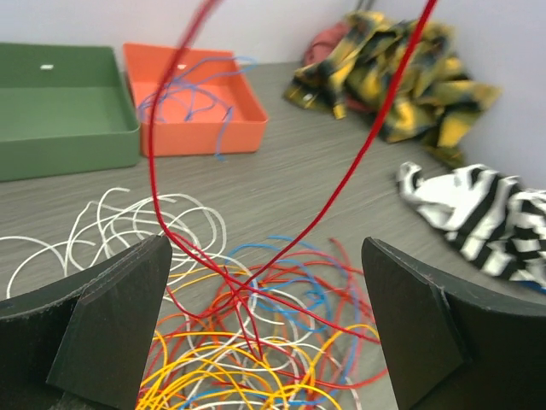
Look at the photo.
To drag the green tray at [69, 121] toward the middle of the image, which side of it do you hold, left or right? Right
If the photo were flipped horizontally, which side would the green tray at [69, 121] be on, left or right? Right
